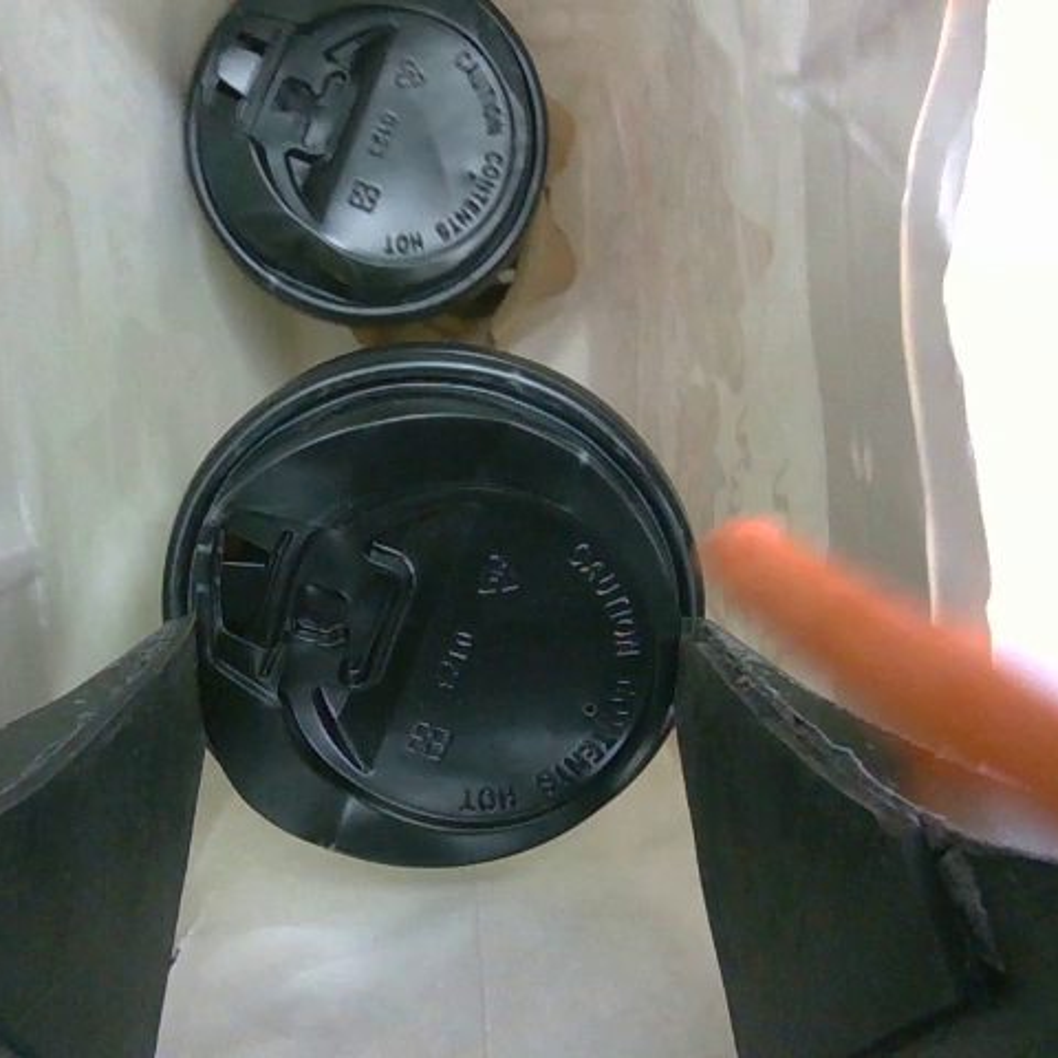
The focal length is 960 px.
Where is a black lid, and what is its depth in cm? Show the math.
Location: (435, 574)
Endpoints: (354, 355), (522, 850)
Apparent size = sqrt((522 - 354)**2 + (850 - 355)**2) = 523 px
Actual size ~ 8.2 cm
Distance = focal length * actual size / apparent size = 960 * 8.2 / 523 = 15.1 cm
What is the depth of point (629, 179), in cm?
25.5
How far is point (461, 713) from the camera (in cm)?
14.8
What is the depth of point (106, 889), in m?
0.099
